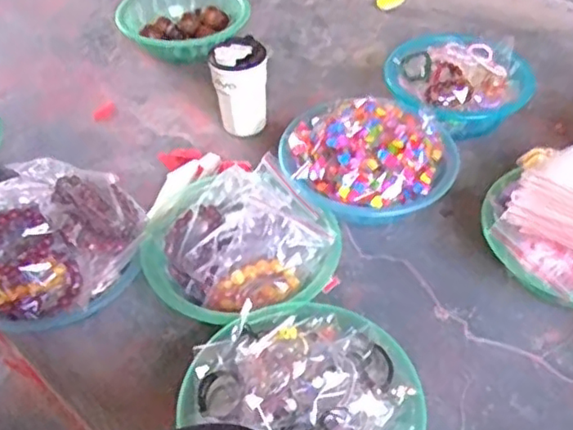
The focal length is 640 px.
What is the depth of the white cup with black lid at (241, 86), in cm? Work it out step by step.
Endpoints: (232, 37), (255, 135)
Real span ≈ 15.5 cm
Span in pixels = √((255 - 232)² + (135 - 37)²) = 101 px
Depth = focal length · real span / span in pixels = 640 · 15.5 / 101 = 98.2 cm
